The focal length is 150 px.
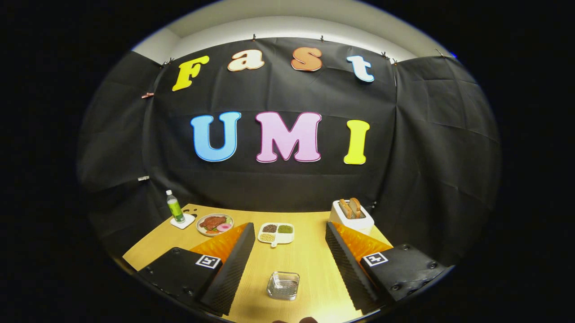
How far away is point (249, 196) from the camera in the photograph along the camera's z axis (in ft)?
2.85

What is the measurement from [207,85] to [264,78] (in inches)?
15.07

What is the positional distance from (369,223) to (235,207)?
2.605 feet

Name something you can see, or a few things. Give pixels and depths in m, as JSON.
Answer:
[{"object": "wooden tabletop", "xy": [309, 264], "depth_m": 0.409}]

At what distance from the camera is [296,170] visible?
835 mm

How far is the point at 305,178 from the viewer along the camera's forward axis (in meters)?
0.85

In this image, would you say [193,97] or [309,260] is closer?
[309,260]

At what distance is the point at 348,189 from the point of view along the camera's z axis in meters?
0.87

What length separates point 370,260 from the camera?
0.06 m

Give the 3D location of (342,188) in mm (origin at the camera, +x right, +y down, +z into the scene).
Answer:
(318, 148, 870)

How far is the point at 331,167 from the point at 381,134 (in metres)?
0.41

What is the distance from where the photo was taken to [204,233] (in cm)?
54.0

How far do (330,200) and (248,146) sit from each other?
2.043ft

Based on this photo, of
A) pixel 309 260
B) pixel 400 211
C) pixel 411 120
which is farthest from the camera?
pixel 400 211

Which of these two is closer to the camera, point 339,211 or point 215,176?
point 339,211

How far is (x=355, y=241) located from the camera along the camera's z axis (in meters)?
0.10

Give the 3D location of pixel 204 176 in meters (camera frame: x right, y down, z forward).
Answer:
(-0.564, 0.070, 0.828)

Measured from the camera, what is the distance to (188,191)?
85.2 centimetres
